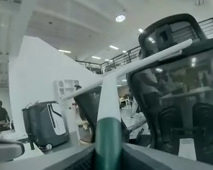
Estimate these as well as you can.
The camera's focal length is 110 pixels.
line length the squeegee at pixel [108, 143] to pixel [101, 18]: 6793 mm.
foreground pick, the squeegee at pixel [108, 143] vs pixel [106, 110]: The squeegee at pixel [108, 143].
measured depth of pixel [114, 33]: 6322 mm.
pixel [42, 164] to pixel [180, 124] straight line: 588 mm.
closer to camera (pixel [42, 164] vs pixel [147, 96]): Pixel [42, 164].
